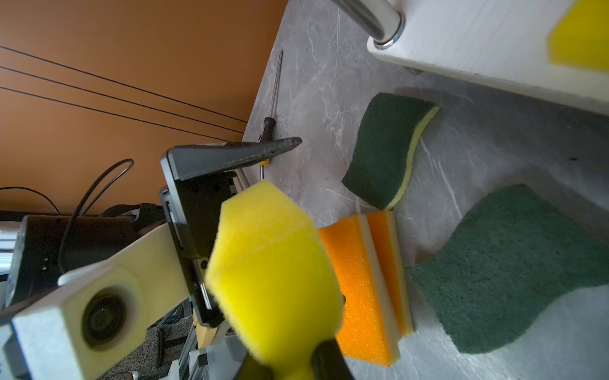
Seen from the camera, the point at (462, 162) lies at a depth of 19.5 cm.
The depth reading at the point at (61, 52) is 42.7 cm.
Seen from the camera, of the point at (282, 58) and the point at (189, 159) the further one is the point at (282, 58).
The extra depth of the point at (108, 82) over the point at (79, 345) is 40.3 cm.
